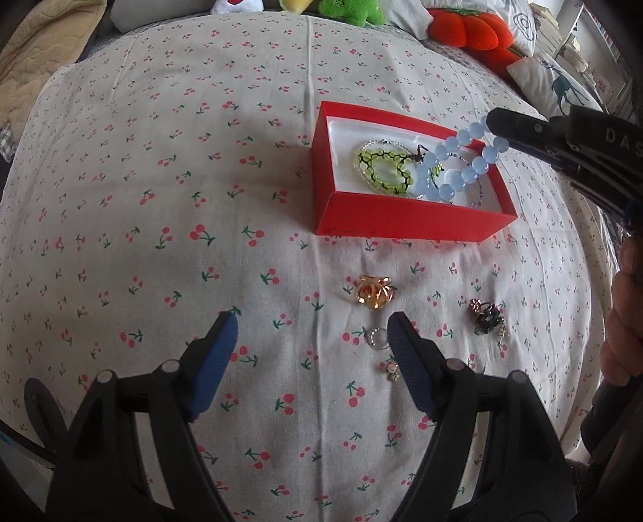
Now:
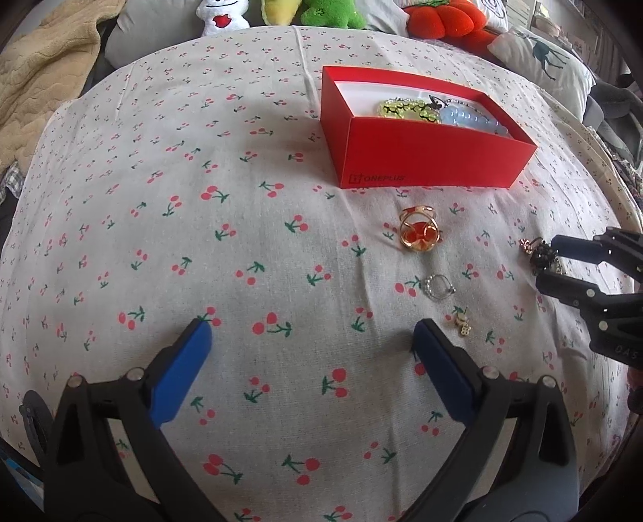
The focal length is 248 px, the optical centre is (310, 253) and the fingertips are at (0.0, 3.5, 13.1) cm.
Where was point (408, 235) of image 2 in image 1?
[364, 293]
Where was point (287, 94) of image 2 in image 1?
[283, 111]
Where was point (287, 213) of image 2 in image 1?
[263, 265]
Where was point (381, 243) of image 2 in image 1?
[338, 299]
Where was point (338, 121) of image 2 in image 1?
[323, 175]
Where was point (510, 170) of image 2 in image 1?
[483, 231]
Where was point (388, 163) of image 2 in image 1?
[362, 223]
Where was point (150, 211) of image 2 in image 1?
[143, 240]
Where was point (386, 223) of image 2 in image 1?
[348, 277]
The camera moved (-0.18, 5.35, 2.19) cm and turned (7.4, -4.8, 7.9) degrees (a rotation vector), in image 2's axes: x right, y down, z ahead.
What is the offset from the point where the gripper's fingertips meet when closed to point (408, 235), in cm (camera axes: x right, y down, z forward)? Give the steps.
Same point in image 1: (364, 293)
Lens distortion: small
Without the rotation = (364, 293) rotated by (-7.4, 4.8, -7.9) degrees = (396, 318)
Disparity in y = 318 - 235 = 83 px
Pixels from centre = 318 - 253 = 65 px
Depth = (focal length * move down - pixels from centre * move ahead) / disparity = (248 * 5.35 - 65 * 2.19) / 83 = (1326.8 - 142.35) / 83 = 1184.45 / 83 = 14.3 cm
Right of the camera ~ 6.0 cm
Down from the camera ~ -1.1 cm
Offset = (right, down, depth) - fingertips = (6.0, -1.1, 14.3) - (0.0, 3.5, 13.1) = (6.0, -4.6, 1.2) cm
Would the fingertips close on that exact spot? no
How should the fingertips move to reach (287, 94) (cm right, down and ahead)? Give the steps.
Same point in image 1: (283, 111)
Lens distortion: too large to triangulate
Depth ~ 21.9 cm
Right of the camera ~ -2.5 cm
Down from the camera ~ -16.4 cm
Offset = (right, down, depth) - fingertips = (-2.5, -16.4, 21.9) - (0.0, 3.5, 13.1) = (-2.5, -19.9, 8.8) cm
Would the fingertips close on that exact spot? no
